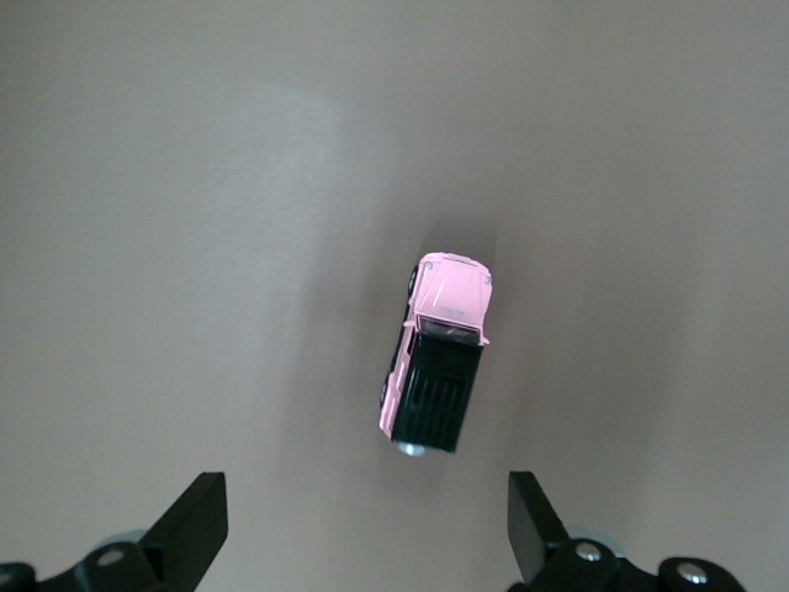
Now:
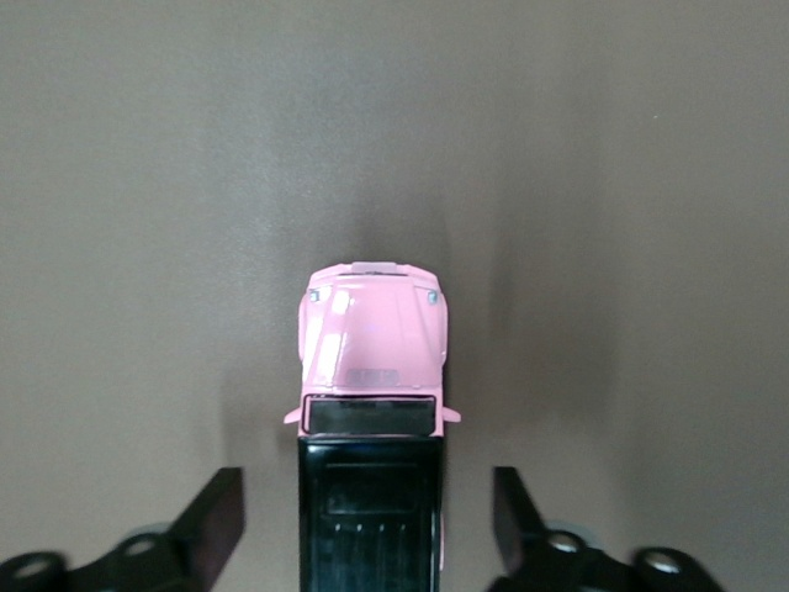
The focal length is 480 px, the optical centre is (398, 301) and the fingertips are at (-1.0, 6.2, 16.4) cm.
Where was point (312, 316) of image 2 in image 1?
[426, 276]
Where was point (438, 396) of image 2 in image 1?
[480, 329]
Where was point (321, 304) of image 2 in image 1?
[432, 271]
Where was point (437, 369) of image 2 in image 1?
[481, 316]
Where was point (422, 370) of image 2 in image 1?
[475, 315]
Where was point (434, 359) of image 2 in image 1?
[481, 311]
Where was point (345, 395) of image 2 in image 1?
[437, 319]
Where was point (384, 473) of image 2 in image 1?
[451, 356]
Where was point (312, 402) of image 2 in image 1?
[421, 319]
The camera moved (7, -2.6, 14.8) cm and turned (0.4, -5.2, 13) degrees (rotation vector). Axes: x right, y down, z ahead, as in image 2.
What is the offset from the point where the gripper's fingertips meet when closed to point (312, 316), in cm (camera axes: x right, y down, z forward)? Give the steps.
In image 1: (426, 276)
Lens distortion: small
Without the rotation = (426, 276) rotated by (-0.4, 5.2, -13) degrees = (464, 268)
Parallax in x = 464 − 312 = 152 px
Pixels from centre = 464 − 398 = 66 px
Depth = (focal length × move right − pixels from centre × move ahead) ÷ parallax = (480 × 7 − 66 × 14.8) ÷ 152 = (3360 − 976.8) ÷ 152 = 2383.2 ÷ 152 = 15.7 cm
Right of the camera = (x − centre x) × depth ÷ focal length = (312 − 398) × 15.7 ÷ 480 = -2.8 cm
Down from the camera = (y − centre y) × depth ÷ focal length = (316 − 301) × 15.7 ÷ 480 = 0.5 cm
From the fingertips = (right, down, depth) − fingertips = (-2.8, 0.5, 15.7) − (-1.0, 6.2, 16.4) = (-1.8, -5.7, -0.7) cm
Would the fingertips close on that exact spot? no
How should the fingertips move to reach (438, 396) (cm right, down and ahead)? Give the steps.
In image 1: (480, 329)
Lens distortion: small
Without the rotation = (480, 329) rotated by (-0.4, 5.2, -13) degrees = (530, 308)
Parallax in x = 530 − 438 = 92 px
Pixels from centre = 530 − 398 = 132 px
Depth = (focal length × move right − pixels from centre × move ahead) ÷ parallax = (480 × 7 − 132 × 14.8) ÷ 92 = (3360 − 1953.6) ÷ 92 = 1406.4 ÷ 92 = 15.3 cm
Right of the camera = (x − centre x) × depth ÷ focal length = (438 − 398) × 15.3 ÷ 480 = 1.3 cm
Down from the camera = (y − centre y) × depth ÷ focal length = (396 − 301) × 15.3 ÷ 480 = 3.0 cm
From the fingertips = (right, down, depth) − fingertips = (1.3, 3.0, 15.3) − (-1.0, 6.2, 16.4) = (2.3, -3.2, -1.1) cm
Would the fingertips close on that exact spot? no
